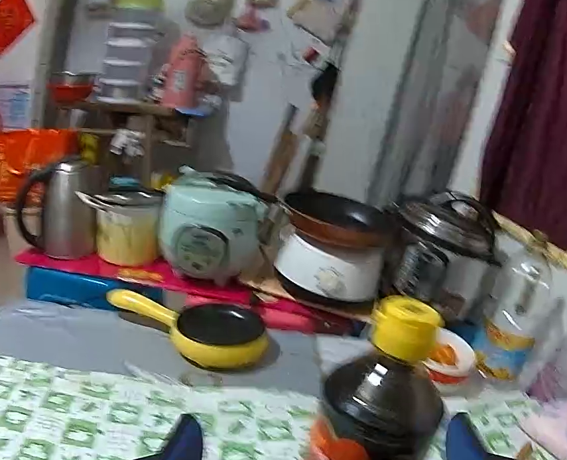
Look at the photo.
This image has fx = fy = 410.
the depth at the point at (494, 170) in inches? Just the number.
36.6

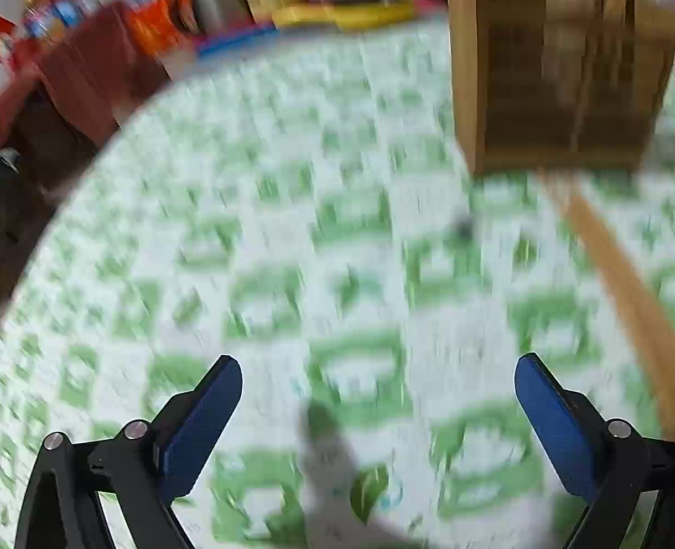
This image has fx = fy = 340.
the depth at the point at (192, 93) in inches? Just the number.
17.2

